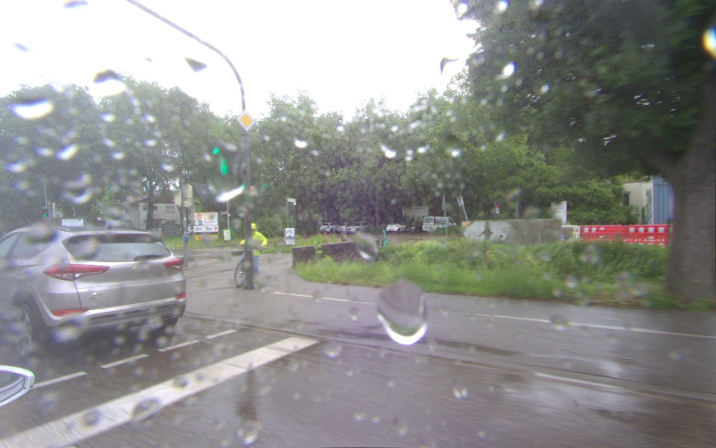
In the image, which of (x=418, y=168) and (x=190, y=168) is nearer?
(x=418, y=168)

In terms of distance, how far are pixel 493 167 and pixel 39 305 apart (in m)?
35.2

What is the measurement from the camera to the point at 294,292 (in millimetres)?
8526

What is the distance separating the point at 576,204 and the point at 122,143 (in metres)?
43.6

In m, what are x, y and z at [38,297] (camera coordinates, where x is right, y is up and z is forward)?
(-3.64, -0.73, 4.17)

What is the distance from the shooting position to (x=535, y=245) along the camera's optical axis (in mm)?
14987

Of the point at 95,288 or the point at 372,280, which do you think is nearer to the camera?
the point at 95,288

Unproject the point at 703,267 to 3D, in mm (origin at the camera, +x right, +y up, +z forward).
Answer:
(5586, -571, 5927)

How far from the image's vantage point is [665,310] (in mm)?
5938

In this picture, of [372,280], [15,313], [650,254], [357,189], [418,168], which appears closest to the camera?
[15,313]

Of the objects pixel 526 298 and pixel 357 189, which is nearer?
pixel 526 298

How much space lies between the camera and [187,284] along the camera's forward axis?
523 cm

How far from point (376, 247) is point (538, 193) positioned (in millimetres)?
19293

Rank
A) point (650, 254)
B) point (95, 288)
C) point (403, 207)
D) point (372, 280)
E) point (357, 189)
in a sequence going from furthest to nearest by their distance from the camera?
1. point (403, 207)
2. point (357, 189)
3. point (650, 254)
4. point (372, 280)
5. point (95, 288)

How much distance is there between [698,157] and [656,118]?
37.8 inches

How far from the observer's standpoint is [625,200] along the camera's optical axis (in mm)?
28686

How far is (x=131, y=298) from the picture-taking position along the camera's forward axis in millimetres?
4621

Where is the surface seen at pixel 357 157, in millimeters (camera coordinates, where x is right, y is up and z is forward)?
(-84, 8802, 45968)

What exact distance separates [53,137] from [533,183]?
41.2m

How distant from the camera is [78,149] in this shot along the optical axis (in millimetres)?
33239

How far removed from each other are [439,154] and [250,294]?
104 feet

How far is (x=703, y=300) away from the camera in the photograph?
579 centimetres

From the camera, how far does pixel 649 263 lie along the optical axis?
37.1 ft
